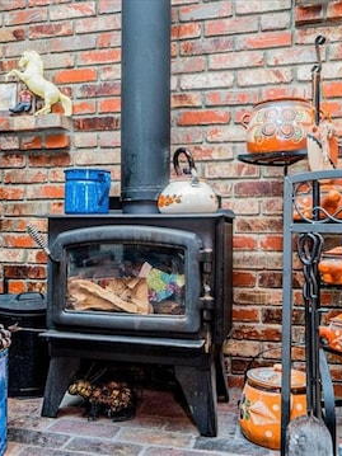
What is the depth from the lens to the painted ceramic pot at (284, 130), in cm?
165.7
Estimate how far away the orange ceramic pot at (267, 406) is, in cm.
153.7
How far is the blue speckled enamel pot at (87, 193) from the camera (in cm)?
182.6
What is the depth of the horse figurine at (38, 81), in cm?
222.7
